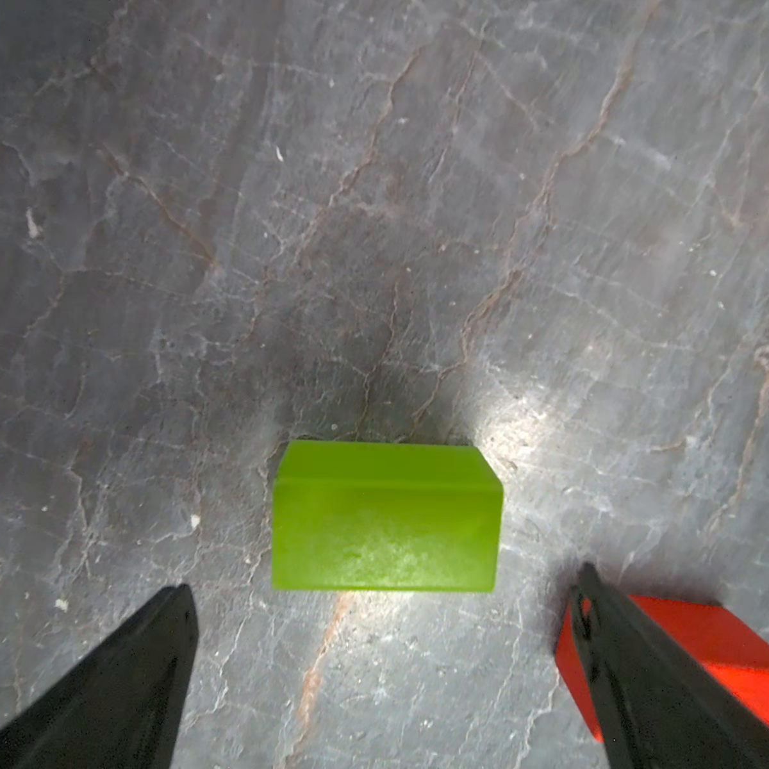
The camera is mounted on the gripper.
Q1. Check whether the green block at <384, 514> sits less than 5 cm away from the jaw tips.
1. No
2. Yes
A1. 2

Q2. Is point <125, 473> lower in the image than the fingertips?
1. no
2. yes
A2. 1

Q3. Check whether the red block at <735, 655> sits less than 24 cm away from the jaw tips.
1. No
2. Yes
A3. 2

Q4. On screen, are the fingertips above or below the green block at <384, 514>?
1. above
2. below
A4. 2

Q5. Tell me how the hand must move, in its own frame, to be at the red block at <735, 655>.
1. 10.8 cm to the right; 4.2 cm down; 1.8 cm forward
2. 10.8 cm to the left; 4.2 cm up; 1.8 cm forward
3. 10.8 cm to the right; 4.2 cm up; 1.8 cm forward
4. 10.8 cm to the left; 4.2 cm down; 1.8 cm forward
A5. 1

